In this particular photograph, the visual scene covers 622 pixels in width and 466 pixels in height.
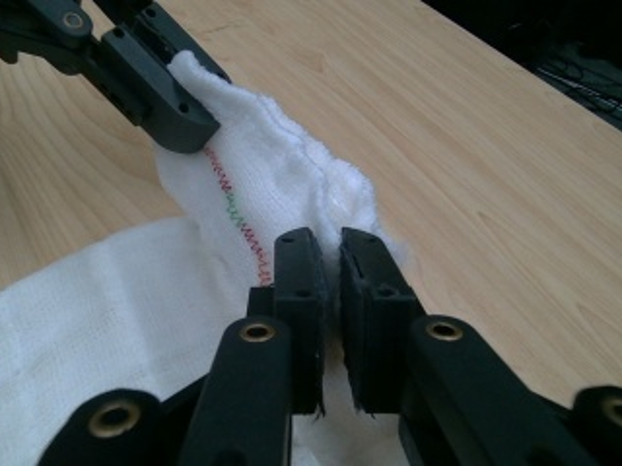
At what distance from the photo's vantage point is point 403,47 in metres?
0.392

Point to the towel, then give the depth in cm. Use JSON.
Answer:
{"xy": [269, 175], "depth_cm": 10.9}

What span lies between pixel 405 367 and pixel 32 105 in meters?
0.309

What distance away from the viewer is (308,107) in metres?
0.318

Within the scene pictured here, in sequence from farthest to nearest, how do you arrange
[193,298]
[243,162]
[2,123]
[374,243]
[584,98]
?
[584,98] > [2,123] > [193,298] > [243,162] > [374,243]

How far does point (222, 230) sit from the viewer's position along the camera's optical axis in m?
0.114

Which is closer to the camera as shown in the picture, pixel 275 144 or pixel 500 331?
pixel 275 144

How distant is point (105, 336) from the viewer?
0.630 ft

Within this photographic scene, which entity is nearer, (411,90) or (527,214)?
(527,214)

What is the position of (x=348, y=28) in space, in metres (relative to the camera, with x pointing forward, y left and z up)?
(0.400, -0.035, 0.194)

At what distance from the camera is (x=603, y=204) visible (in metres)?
0.300

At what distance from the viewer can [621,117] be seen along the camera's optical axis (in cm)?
162.2

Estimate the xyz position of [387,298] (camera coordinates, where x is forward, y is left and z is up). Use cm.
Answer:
(7.2, -1.3, -1.1)

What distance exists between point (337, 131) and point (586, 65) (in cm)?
199.8

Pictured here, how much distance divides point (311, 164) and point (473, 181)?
21.9 centimetres

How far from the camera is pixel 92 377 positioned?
0.180 metres

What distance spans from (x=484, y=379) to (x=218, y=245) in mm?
77

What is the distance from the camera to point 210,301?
0.207 m
